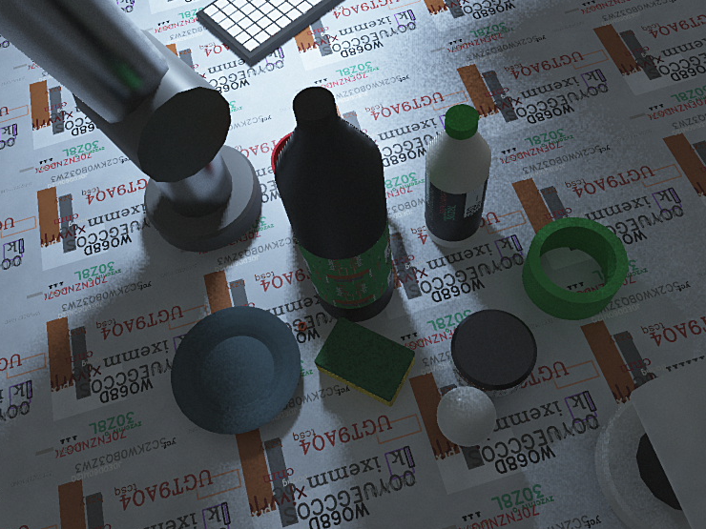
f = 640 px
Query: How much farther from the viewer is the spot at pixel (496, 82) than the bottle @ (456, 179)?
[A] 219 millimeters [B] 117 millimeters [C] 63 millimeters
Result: A
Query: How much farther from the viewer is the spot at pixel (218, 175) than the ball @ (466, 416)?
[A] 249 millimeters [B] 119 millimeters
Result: B
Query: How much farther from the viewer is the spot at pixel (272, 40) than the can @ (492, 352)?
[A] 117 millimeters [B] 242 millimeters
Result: B
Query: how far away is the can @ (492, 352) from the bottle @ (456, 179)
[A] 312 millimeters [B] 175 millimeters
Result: B
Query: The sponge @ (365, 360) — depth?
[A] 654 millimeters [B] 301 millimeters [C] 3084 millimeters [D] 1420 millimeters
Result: A
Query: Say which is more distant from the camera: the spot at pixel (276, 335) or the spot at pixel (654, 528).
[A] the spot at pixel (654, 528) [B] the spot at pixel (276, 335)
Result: B
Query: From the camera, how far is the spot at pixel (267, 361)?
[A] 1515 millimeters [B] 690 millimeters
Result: B
